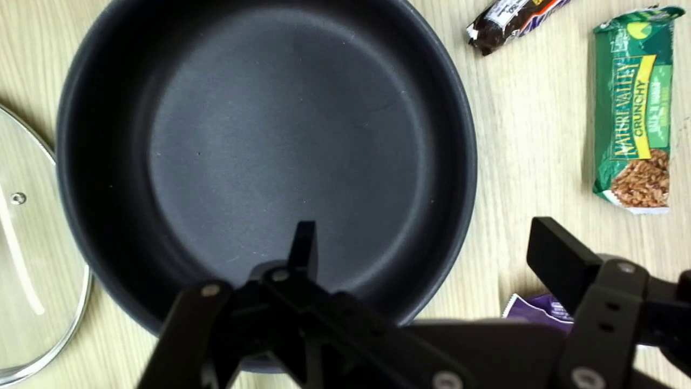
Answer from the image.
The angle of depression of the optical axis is 78 degrees.
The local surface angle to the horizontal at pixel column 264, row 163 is 1 degree.
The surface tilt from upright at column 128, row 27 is 4 degrees.
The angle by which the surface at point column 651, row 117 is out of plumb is 89 degrees.
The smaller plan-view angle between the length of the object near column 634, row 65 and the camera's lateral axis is 87 degrees.
